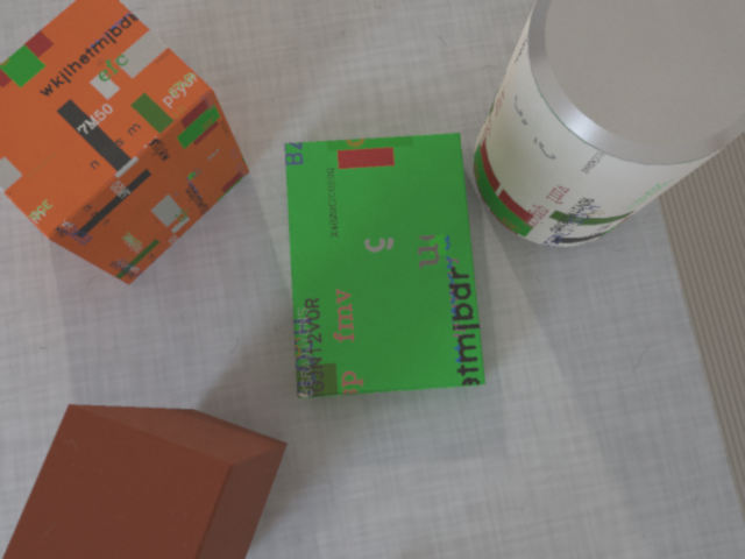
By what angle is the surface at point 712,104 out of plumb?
approx. 90°
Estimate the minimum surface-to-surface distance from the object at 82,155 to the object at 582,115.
approx. 99 millimeters
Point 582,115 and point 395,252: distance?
approx. 106 millimeters
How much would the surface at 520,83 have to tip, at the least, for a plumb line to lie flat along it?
approx. 0°
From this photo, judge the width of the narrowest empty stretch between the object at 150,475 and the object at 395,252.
approx. 19 millimeters
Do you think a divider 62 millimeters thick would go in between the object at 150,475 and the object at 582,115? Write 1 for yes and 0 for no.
1
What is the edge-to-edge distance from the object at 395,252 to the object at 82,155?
approx. 17 millimeters
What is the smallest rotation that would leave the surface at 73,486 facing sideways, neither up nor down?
approx. 90°
